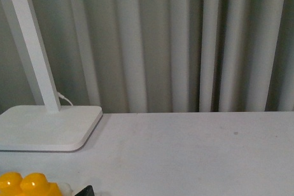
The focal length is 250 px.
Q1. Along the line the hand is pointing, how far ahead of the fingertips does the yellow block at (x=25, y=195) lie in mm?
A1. Around 121 millimetres.

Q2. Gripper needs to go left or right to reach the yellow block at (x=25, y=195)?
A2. Left.

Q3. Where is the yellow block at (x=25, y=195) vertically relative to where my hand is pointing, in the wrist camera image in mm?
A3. 118 millimetres down.

